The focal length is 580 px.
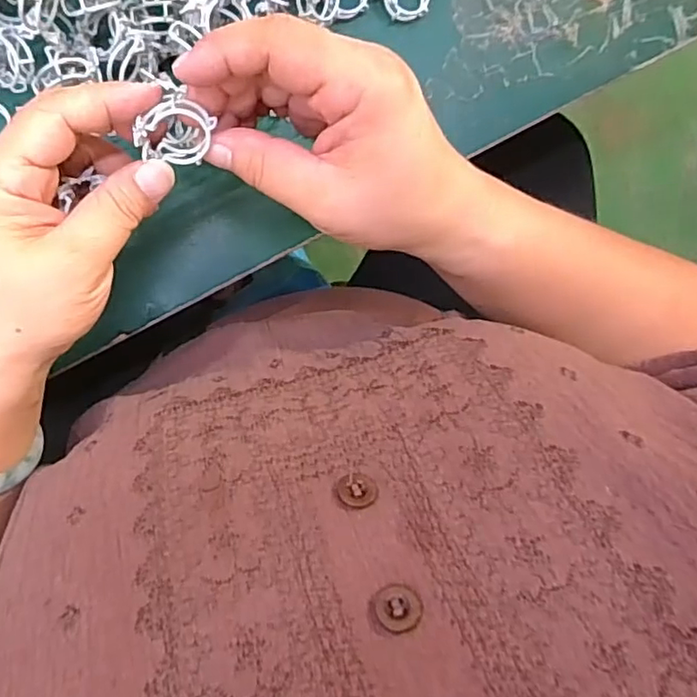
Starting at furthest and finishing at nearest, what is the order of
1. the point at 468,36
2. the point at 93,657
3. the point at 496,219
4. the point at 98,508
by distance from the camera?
the point at 468,36 → the point at 496,219 → the point at 98,508 → the point at 93,657

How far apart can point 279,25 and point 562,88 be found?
8.32 inches

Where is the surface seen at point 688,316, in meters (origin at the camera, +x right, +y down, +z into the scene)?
(0.154, -0.017, 0.292)

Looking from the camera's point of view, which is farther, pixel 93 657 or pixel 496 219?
pixel 496 219

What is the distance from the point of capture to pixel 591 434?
206 mm

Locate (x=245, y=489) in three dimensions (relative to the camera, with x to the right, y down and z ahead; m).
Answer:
(-0.036, 0.047, 0.196)

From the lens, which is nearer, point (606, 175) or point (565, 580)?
point (565, 580)

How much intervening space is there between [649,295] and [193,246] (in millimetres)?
224

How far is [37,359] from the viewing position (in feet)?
0.705

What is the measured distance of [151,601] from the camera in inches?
6.76

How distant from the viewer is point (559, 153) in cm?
55.1

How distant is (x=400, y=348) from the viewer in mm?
246

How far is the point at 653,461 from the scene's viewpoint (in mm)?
200

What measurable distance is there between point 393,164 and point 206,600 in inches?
6.13

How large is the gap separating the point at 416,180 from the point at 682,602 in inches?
5.86

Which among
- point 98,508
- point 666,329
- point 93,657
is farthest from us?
point 666,329

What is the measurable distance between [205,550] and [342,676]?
53mm

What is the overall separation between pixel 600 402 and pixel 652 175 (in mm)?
1116

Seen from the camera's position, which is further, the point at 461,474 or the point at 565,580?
the point at 461,474

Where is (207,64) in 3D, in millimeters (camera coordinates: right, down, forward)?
(-50, -99, 190)

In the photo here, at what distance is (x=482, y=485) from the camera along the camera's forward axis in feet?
0.641

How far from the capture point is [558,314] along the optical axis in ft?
0.884

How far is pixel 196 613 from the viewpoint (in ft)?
0.558
